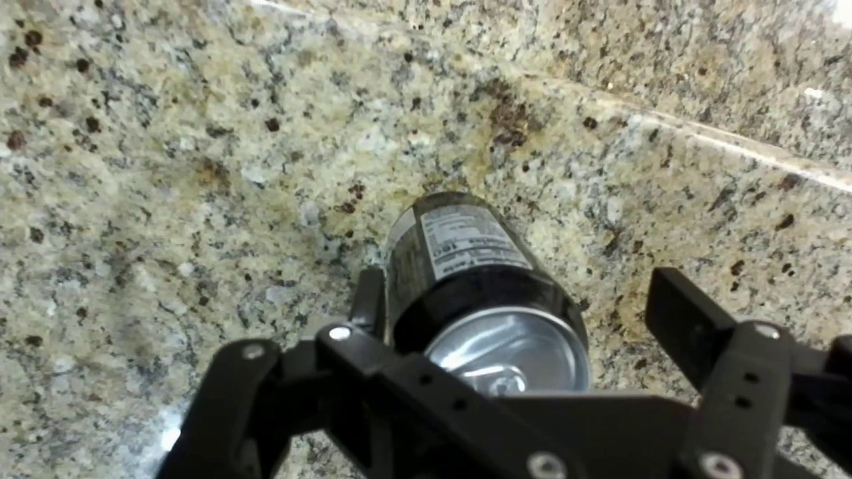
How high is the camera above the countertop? It's 0.244 m up.
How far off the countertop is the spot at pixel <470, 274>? It's 0.101 m up.
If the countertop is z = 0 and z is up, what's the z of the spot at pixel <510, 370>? Its height is 0.120 m.
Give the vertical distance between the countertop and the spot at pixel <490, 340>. Its height is 0.118 m.
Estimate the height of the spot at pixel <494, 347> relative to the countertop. Its height is 0.119 m.
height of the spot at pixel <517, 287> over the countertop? It's 0.109 m up.
